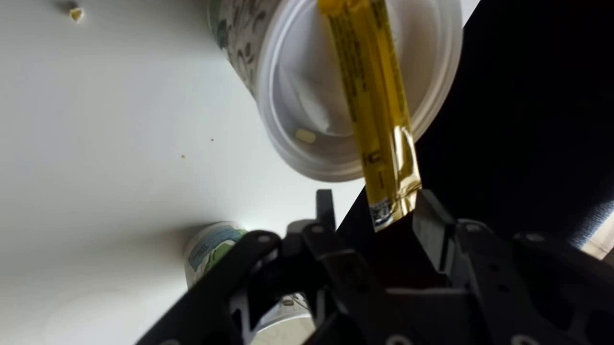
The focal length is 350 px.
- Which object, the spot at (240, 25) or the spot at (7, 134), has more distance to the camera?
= spot at (7, 134)
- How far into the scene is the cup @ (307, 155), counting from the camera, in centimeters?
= 14.3
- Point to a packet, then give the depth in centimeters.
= (371, 96), 13.9 cm
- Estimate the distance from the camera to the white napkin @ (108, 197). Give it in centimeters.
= can't see any white napkin
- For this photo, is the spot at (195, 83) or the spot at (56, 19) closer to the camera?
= spot at (56, 19)
